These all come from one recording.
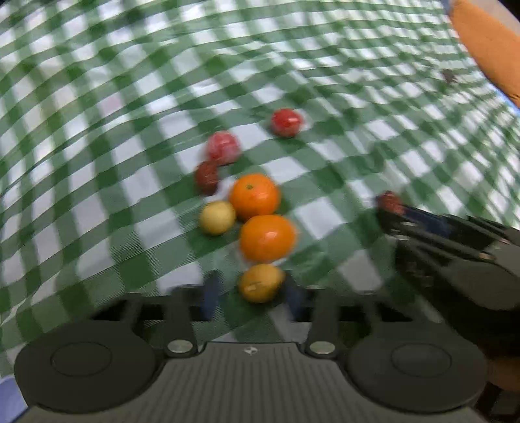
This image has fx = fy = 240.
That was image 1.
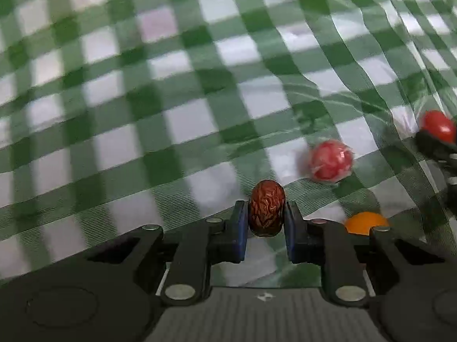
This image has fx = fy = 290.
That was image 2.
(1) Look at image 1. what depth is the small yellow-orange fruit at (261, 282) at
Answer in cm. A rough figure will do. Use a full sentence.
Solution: Measured from the camera, the small yellow-orange fruit at (261, 282) is 15 cm away.
